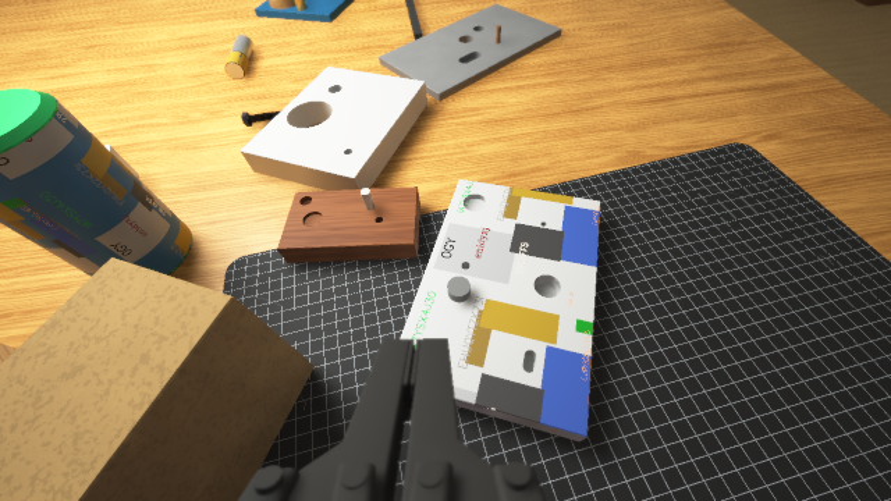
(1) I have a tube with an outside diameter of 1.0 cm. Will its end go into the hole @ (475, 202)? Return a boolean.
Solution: true
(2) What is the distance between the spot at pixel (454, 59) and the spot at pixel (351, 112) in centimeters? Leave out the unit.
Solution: 15.4
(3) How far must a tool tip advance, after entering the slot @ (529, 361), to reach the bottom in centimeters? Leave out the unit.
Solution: 0.8
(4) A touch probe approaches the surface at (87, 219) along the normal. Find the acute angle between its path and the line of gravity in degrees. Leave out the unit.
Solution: 90
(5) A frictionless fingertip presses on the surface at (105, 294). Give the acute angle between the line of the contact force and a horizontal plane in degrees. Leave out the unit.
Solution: 90
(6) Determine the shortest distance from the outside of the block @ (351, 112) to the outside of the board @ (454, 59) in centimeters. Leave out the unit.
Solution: 1.1
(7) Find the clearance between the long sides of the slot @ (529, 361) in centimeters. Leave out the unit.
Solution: 0.7
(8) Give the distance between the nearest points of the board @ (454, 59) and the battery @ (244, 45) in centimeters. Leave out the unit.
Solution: 16.0
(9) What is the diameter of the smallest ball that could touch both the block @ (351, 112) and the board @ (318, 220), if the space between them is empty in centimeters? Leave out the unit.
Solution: 0.6
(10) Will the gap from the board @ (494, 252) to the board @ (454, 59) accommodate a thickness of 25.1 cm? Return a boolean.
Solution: false
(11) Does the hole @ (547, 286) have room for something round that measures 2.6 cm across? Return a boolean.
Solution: false
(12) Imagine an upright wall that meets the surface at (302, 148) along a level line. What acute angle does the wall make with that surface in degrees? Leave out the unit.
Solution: 90
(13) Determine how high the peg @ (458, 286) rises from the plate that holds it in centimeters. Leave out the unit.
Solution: 0.8
